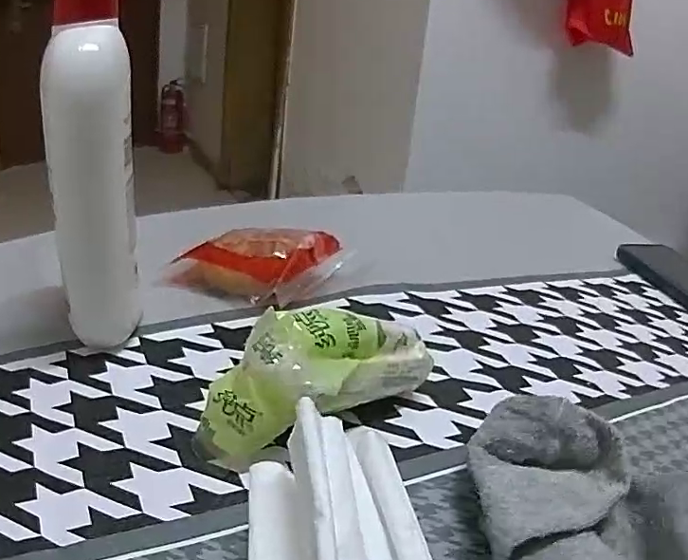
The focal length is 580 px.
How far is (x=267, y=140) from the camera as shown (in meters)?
2.801

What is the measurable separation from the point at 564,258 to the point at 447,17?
3.327 feet

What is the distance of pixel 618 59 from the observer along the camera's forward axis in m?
1.476

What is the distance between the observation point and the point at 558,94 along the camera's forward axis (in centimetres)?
145.3

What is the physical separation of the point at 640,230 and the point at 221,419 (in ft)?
6.477

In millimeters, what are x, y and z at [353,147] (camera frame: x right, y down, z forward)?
(29, -376, 1621)

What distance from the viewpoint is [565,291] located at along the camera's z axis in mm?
367

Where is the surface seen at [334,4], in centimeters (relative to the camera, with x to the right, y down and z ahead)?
(-2.4, -83.8, 161.7)

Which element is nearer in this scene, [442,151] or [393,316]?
[393,316]

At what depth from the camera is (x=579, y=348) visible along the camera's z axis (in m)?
0.303

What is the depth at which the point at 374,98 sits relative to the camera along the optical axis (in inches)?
58.44

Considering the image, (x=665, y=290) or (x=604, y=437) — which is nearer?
(x=604, y=437)

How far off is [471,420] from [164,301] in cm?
16.9

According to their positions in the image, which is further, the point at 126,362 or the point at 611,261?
the point at 611,261

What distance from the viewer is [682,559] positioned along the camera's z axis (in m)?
0.148

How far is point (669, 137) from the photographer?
1702mm

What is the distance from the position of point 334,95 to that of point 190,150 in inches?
79.15
